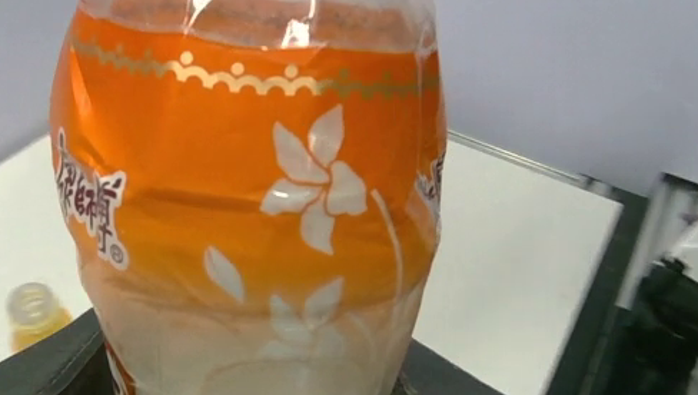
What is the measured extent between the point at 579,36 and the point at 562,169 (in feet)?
0.628

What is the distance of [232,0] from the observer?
0.212ft

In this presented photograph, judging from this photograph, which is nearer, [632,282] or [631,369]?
[631,369]

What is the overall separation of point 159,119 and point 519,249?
723 mm

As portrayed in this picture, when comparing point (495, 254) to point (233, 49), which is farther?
point (495, 254)

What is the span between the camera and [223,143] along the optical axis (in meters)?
0.063

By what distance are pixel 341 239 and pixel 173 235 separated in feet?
0.060

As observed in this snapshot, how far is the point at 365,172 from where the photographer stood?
0.068 m

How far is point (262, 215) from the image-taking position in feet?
0.212

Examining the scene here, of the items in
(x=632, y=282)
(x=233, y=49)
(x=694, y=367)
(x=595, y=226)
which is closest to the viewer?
(x=233, y=49)

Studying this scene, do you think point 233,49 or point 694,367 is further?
point 694,367

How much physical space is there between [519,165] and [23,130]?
2.256 ft

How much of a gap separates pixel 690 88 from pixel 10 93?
2.728 feet

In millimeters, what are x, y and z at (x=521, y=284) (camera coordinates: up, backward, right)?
(-97, -711, 187)

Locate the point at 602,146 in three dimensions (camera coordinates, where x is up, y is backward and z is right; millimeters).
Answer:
(66, -880, 335)

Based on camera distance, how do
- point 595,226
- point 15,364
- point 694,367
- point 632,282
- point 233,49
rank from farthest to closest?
point 595,226, point 632,282, point 694,367, point 15,364, point 233,49

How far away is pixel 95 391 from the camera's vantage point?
9.2cm

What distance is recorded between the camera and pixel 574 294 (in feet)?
2.324

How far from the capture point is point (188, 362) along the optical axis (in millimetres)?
72

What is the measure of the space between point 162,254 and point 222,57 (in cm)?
2.2

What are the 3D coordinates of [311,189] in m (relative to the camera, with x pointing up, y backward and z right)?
(0.001, -0.065, -0.004)

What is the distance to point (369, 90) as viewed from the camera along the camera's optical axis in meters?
0.068

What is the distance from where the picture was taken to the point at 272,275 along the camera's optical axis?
67 millimetres
